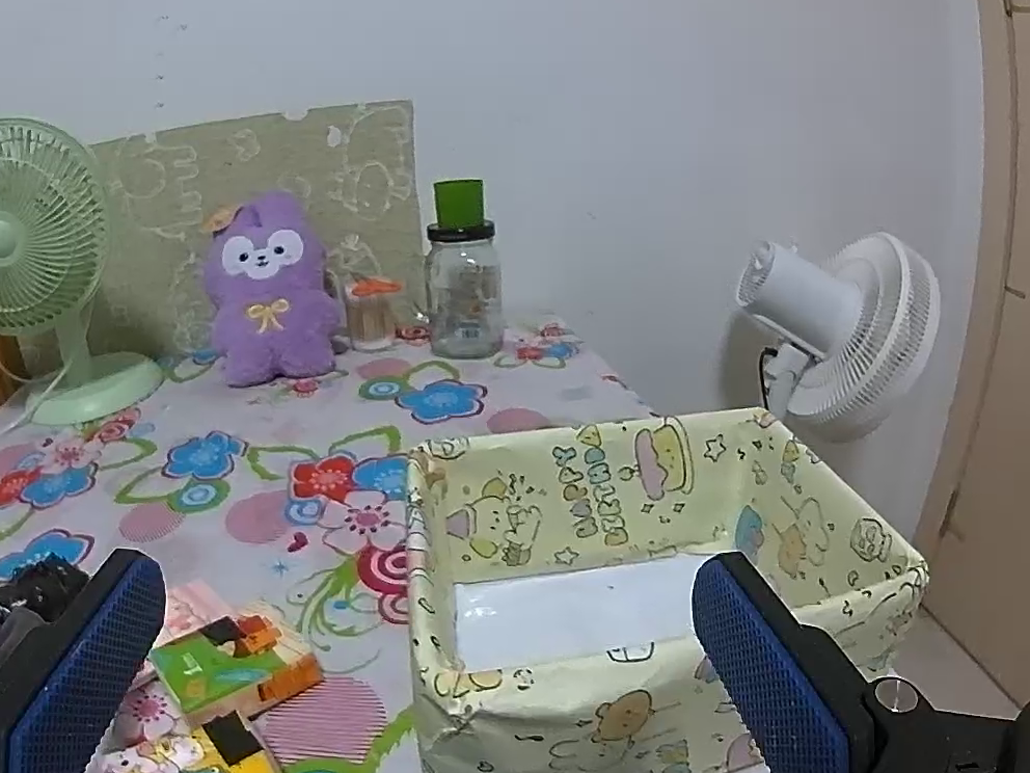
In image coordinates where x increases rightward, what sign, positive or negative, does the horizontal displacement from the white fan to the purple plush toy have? negative
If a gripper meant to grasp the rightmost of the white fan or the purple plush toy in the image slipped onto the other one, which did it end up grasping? the purple plush toy
